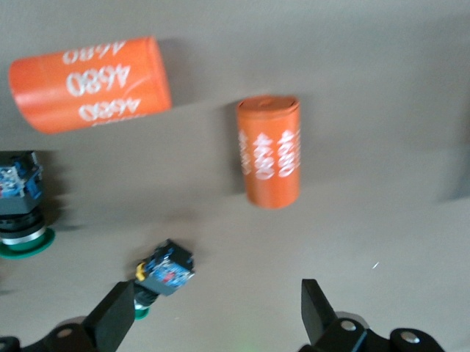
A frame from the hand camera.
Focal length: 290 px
[INFO] the green-capped button at (163, 273) left-right offset from the fingertips (centimetres): left: 5.7
[INFO] the green-capped button at (163, 273) ahead of fingertips along the approach axis (centimetres): 9.2
